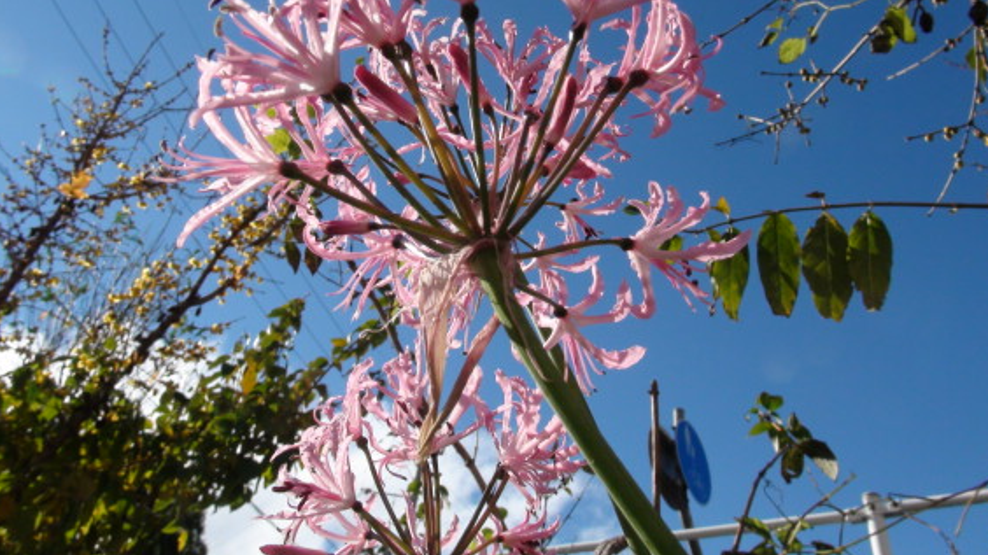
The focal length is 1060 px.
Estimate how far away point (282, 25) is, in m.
0.31
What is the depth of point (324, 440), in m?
0.42
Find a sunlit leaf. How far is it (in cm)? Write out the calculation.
Pixel: (827, 266)
Endpoints: (824, 212), (832, 319)
Apparent size = √((832 − 824)² + (319 − 212)²) = 107 px
Real size ≈ 4.8 cm
Distance = focal length × real size / apparent size = 1060 × 4.8 / 107 = 47.6 cm
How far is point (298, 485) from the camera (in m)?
0.40
